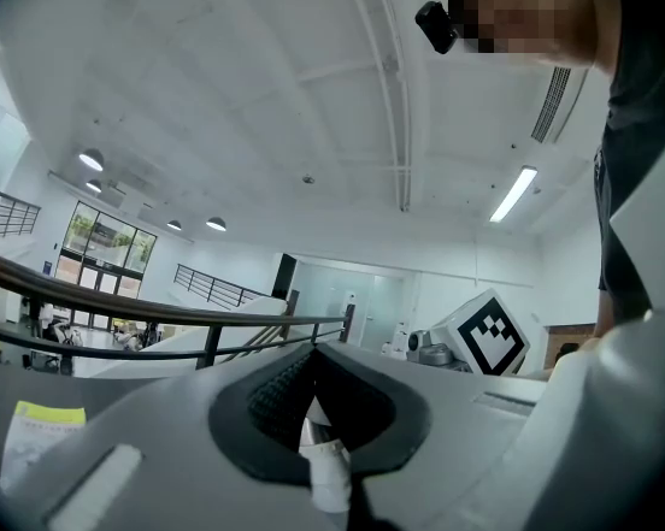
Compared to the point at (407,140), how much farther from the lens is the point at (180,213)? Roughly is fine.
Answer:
3.1m.
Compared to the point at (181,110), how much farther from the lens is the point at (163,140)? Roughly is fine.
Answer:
0.5m.
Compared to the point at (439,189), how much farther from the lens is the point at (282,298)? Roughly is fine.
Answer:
2.3m.
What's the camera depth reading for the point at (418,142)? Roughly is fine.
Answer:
2.0m.
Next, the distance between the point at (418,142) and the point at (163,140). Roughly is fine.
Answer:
4.8m.
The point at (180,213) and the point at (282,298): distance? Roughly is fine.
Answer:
4.8m.
